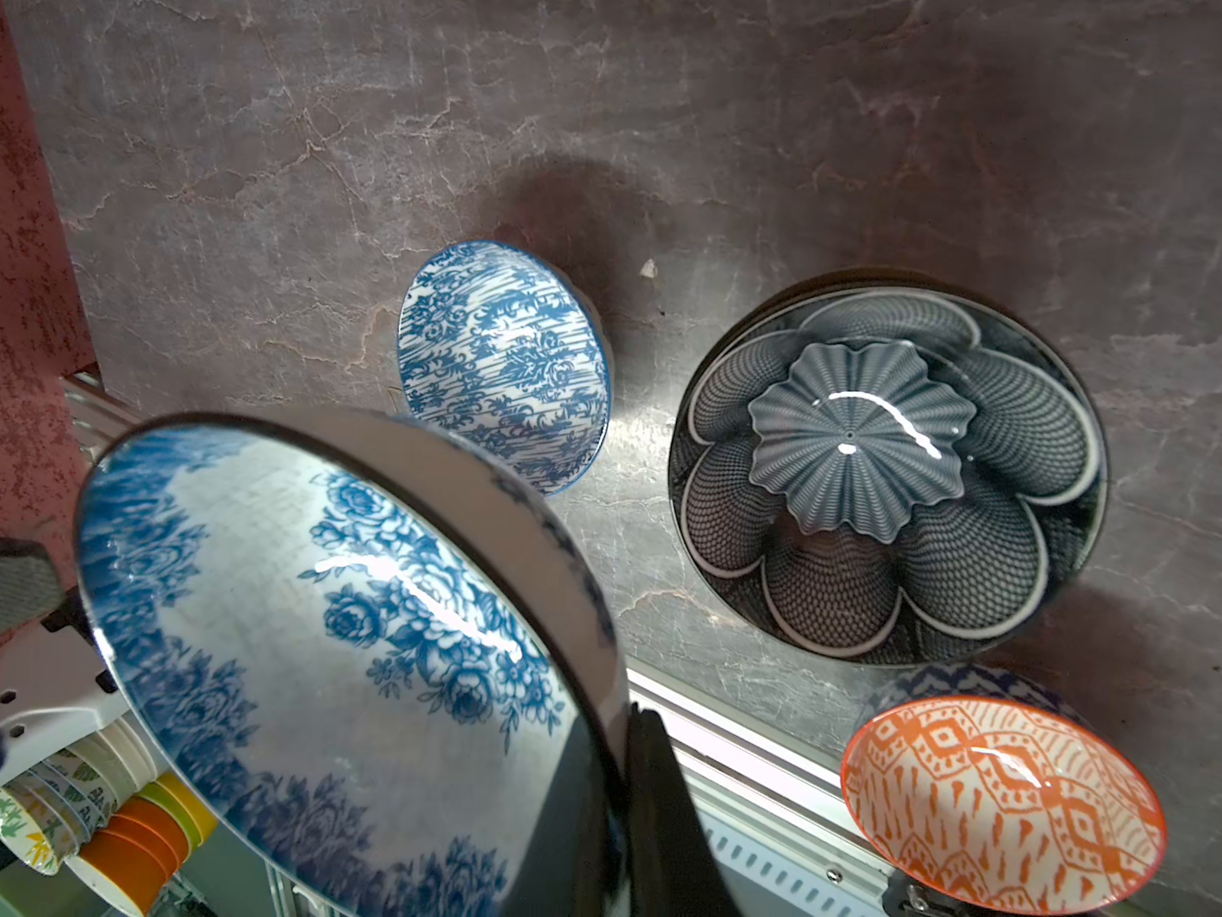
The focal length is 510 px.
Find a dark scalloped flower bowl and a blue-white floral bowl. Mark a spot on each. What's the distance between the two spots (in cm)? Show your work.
Dark scalloped flower bowl: at (887, 482), depth ≈ 18.9 cm
Blue-white floral bowl: at (342, 594), depth ≈ 14.1 cm
Gap in the image plane ≈ 17.8 cm
Depth gap = 18.9 - 14.1 = 4.8 cm
Total distance = √(gap in the image plane² + depth gap²) = √(17.8² + 4.8²) = 18.4 cm
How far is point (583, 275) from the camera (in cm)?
27.1
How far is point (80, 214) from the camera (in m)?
0.410
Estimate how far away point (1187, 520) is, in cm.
21.1
